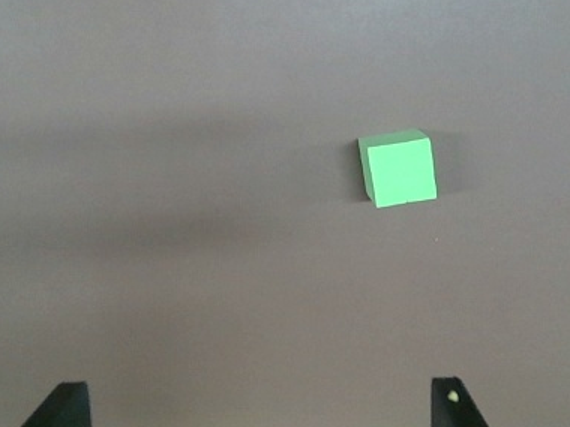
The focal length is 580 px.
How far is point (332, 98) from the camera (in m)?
0.584
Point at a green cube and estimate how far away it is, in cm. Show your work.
Pixel: (398, 159)
Edge pixels: (393, 134), (404, 203)
Size in pixels = sqrt((404 - 393)^2 + (203 - 134)^2) = 70 px
Real size: about 6.8 cm
Distance from the camera = focal length * real size / size in pixels = 580 * 6.8 / 70 = 56.3 cm
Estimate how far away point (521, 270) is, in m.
0.629
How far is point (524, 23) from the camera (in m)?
0.567
